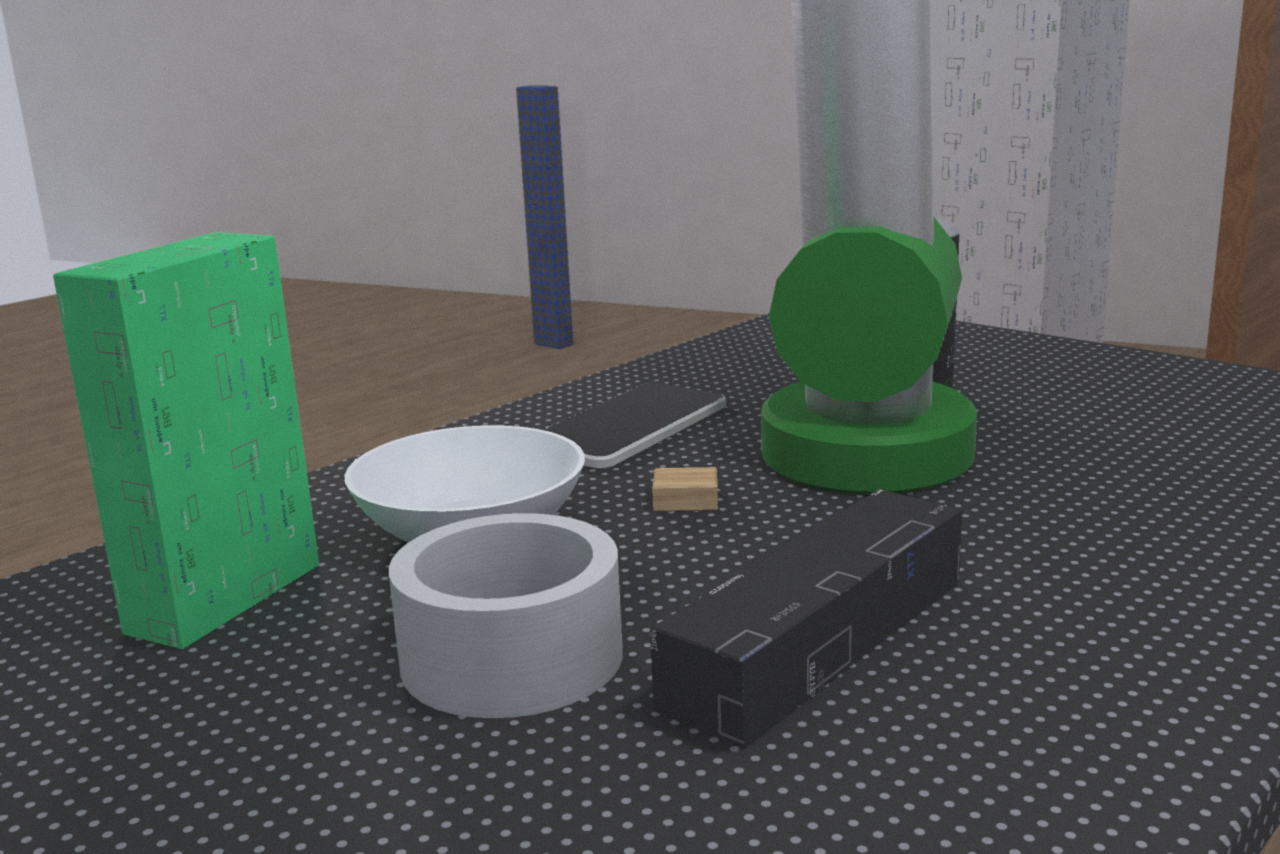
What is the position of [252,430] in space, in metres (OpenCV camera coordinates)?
(-0.182, 0.002, 0.607)

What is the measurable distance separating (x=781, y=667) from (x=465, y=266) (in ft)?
14.193

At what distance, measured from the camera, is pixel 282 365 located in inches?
24.43

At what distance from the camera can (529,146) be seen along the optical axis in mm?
3791

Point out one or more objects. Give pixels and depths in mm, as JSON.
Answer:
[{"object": "block", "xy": [685, 489], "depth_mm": 705}, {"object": "box", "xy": [190, 430], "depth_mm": 572}]

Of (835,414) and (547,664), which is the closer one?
(547,664)

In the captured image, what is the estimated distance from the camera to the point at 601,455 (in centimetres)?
77.6

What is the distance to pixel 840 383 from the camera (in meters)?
0.712

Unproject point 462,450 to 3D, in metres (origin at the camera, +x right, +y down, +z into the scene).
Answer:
(-0.102, 0.013, 0.741)

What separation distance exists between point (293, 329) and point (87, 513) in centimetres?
157.0

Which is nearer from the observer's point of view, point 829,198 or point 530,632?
point 530,632

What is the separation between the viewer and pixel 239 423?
599mm

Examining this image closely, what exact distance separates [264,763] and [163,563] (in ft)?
0.399

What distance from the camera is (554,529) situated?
0.579 metres

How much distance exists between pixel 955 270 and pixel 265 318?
15.33 inches

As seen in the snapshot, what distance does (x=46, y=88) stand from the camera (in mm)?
5366

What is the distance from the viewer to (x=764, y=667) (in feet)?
1.607

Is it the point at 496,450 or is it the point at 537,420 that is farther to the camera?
the point at 537,420
